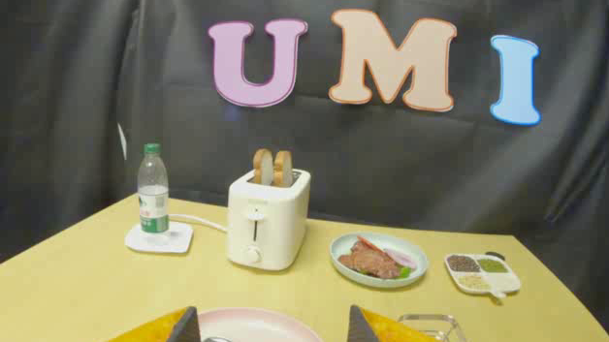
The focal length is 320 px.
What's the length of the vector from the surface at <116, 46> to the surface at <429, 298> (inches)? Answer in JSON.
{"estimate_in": 44.5}
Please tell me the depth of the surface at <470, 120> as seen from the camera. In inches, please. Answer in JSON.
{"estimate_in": 31.9}
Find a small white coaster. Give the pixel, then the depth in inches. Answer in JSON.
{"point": [159, 240], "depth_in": 22.4}
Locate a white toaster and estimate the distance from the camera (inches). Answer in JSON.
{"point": [267, 219], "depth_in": 20.4}
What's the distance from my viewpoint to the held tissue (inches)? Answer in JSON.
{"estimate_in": null}
